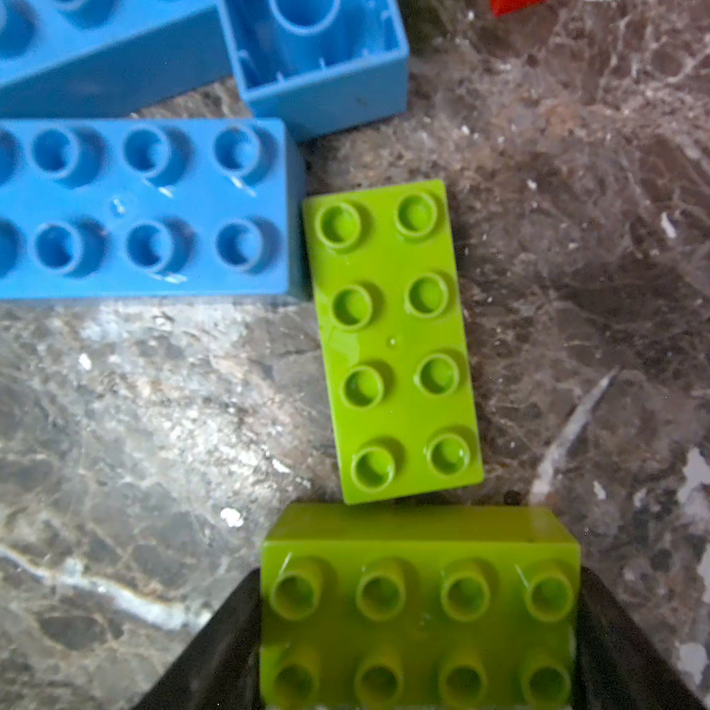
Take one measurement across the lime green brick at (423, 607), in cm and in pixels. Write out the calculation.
Real size ~ 5.7 cm
Endpoints: (263, 606), (575, 609)
Size in the image = sqrt((575 - 263)**2 + (609 - 606)**2) = 312 px
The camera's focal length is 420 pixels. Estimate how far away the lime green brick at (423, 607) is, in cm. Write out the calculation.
Distance from the camera = focal length * real size / size in the image = 420 * 5.7 / 312 = 7.7 cm
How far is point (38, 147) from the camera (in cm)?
7.6
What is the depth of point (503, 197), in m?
0.101
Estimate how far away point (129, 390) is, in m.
0.099
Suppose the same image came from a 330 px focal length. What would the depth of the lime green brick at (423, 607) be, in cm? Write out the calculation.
Distance from the camera = focal length * real size / size in the image = 330 * 5.7 / 312 = 6.0 cm
